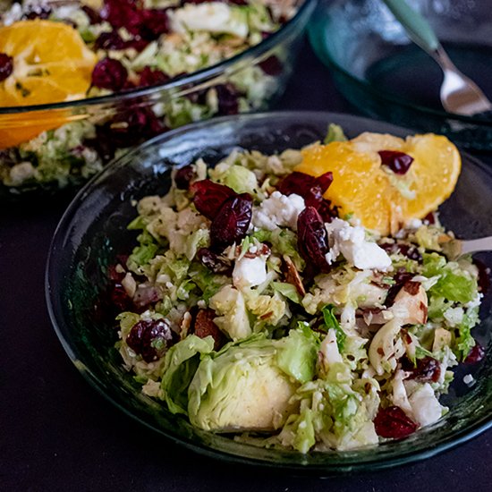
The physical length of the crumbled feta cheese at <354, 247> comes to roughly 2.7 cm.
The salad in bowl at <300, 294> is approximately 12.9 cm in width.
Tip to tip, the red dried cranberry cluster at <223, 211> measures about 2.6 cm.
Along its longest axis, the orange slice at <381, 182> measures 6.2 cm.
